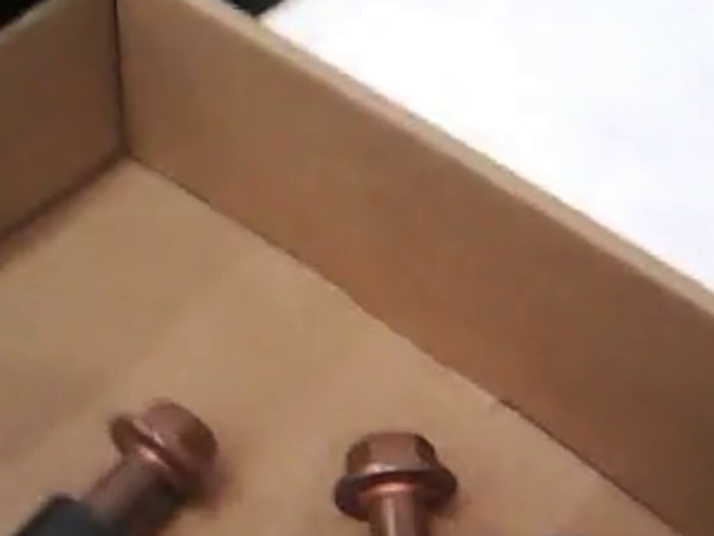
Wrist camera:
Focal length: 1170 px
> Between the spot at pixel 362,453 and the spot at pixel 536,77, what's closest to the camera?
The nearer one is the spot at pixel 362,453.
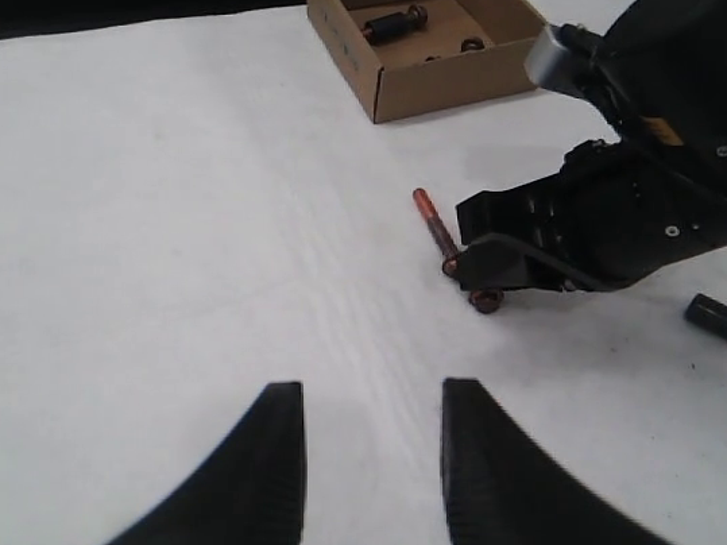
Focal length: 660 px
> Between the white cloth @ 134,221 and the cardboard box @ 432,85, what's closest to the camera?
The nearer one is the white cloth.
